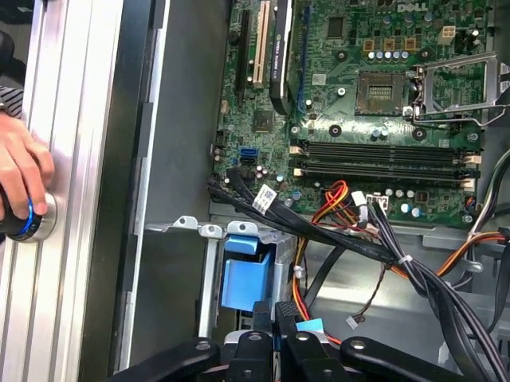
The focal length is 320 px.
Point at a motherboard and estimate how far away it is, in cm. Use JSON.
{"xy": [340, 91], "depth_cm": 30.3}
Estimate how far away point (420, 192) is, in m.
0.28
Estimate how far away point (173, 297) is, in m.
0.27
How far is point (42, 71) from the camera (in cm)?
41.6
